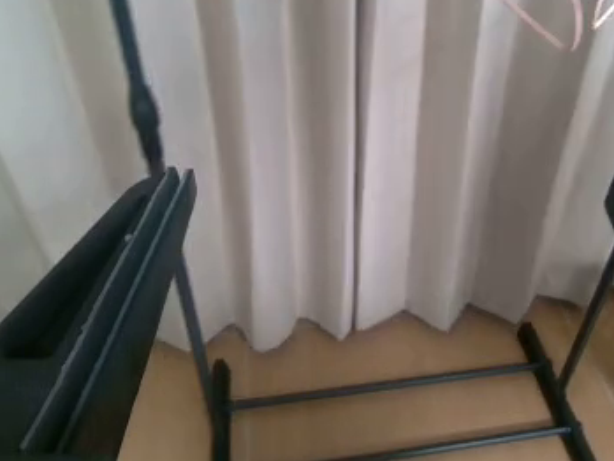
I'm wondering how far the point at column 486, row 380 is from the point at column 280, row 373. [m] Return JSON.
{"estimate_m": 0.487}
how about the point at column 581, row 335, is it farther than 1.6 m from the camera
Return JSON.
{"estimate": false}
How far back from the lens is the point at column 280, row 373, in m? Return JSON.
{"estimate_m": 1.384}
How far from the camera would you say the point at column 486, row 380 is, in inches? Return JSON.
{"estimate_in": 52.8}
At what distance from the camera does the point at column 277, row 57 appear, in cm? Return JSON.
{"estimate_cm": 93.1}
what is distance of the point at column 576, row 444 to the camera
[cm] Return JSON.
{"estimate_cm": 118.6}
